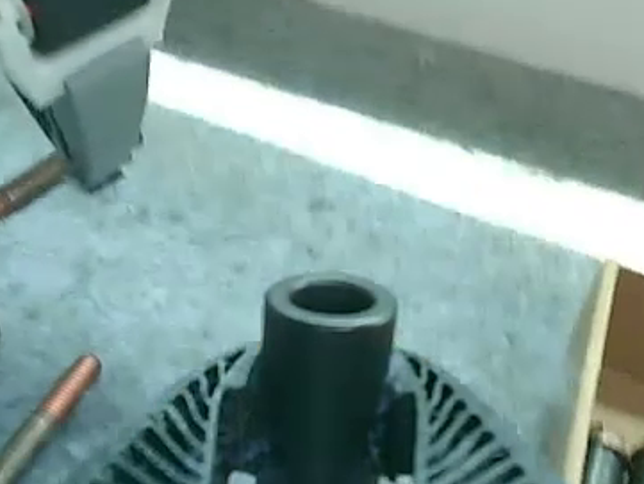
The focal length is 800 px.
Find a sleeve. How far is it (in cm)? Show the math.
Location: (325, 445)
Opposite edges: (246, 401), (381, 416)
Apparent span = √((381 - 246)² + (416 - 401)²) = 136 px
Actual span ≈ 2.0 cm
Depth = focal length × actual span / apparent span = 800 × 2.0 / 136 = 11.8 cm
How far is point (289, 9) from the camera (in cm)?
49.3
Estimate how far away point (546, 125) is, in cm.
43.4
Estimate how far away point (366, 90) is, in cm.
43.7
